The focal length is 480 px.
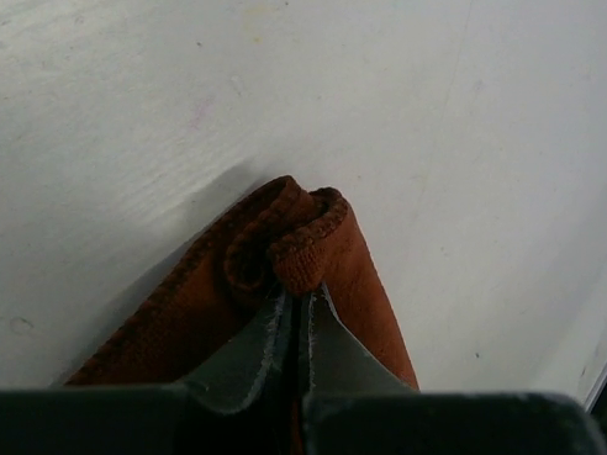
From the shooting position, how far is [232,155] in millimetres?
154

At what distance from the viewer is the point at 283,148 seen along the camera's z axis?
16.5 centimetres

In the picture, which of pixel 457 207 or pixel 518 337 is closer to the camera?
pixel 457 207

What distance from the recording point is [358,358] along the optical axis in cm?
8.7

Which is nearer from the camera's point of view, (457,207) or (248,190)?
(248,190)

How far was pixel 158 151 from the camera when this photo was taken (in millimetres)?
140

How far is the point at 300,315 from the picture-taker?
0.114 meters

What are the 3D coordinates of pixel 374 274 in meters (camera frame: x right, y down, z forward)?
(0.024, 0.016, 0.165)

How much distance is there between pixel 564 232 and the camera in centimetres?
31.2

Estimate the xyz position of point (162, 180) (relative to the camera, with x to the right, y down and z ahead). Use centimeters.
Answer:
(-4.1, -1.4, 14.2)

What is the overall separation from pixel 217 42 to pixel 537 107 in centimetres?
20.0

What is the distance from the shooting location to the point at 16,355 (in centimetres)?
12.7

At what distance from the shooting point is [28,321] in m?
0.127

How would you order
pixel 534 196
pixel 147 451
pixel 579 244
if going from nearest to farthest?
pixel 147 451
pixel 534 196
pixel 579 244

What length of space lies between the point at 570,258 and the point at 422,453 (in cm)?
34.3

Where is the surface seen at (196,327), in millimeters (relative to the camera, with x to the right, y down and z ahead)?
(-31, 29, 145)

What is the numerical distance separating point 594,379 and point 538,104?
262 millimetres

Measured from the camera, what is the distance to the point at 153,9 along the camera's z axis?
13.2 cm

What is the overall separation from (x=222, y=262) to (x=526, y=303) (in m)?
0.222

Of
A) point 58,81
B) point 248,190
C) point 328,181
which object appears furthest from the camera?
point 328,181

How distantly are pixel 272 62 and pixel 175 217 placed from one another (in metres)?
0.059

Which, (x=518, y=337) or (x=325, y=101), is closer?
(x=325, y=101)

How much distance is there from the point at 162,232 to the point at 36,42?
5.9 centimetres
